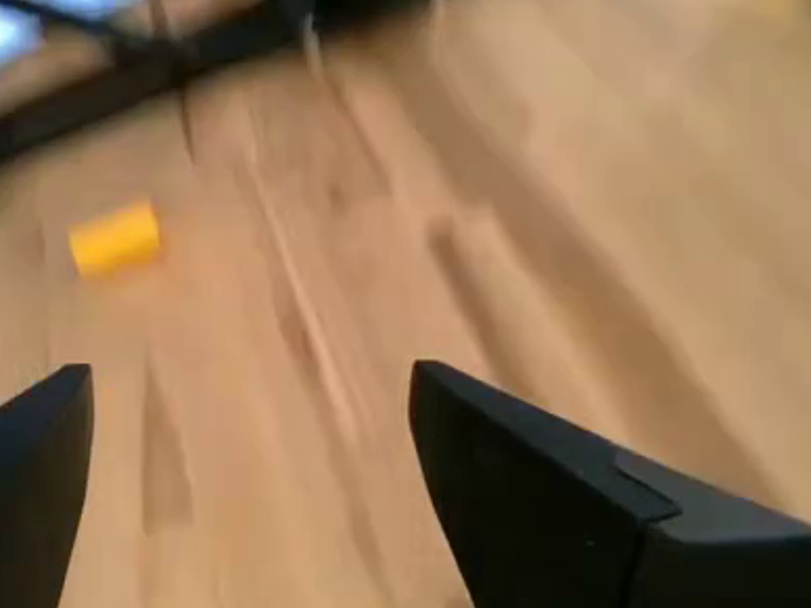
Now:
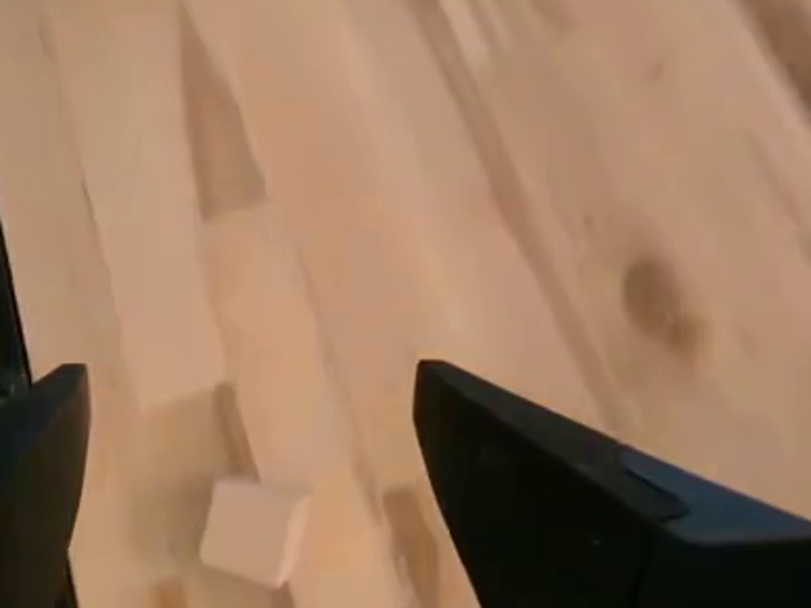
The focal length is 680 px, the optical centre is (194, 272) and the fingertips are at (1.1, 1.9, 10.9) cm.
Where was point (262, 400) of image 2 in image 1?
out of view
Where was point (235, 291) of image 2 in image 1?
[161, 593]
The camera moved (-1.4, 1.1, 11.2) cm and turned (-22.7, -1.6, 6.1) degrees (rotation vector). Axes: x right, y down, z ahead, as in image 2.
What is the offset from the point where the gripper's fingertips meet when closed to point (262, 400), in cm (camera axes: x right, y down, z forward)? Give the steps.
In image 1: out of view, so can't triangulate
Depth by eye ~ 28.0 cm
Right of the camera = (x - centre x) * depth / focal length = (262 - 194) * 28.0 / 680 = 2.8 cm
Down from the camera = (y - centre y) * depth / focal length = (400 - 272) * 28.0 / 680 = 5.3 cm
From the fingertips = (right, down, depth) - fingertips = (2.8, 5.3, 28.0) - (1.1, 1.9, 10.9) = (1.7, 3.4, 17.1) cm
Between the fingers? no
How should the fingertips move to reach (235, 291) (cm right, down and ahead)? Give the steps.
In image 1: (161, 593)
Lens distortion: small
Corrected for the turn = (161, 593) rotated by (22.7, 1.6, -6.1) degrees = (200, 303)
Disparity in x = 200 - 235 = -35 px
Pixels from centre = 200 - 194 = 6 px
Depth = (focal length * move right - pixels from centre * move ahead) / disparity = (680 * (-1.4) - 6 * 11.2) / (-35) = (-952 - 67.2) / (-35) = -1019.2 / (-35) = 29.1 cm
Right of the camera = (x - centre x) * depth / focal length = (235 - 194) * 29.1 / 680 = 1.8 cm
Down from the camera = (y - centre y) * depth / focal length = (291 - 272) * 29.1 / 680 = 0.8 cm
From the fingertips = (right, down, depth) - fingertips = (1.8, 0.8, 29.1) - (1.1, 1.9, 10.9) = (0.7, -1.1, 18.2) cm
Between the fingers? no
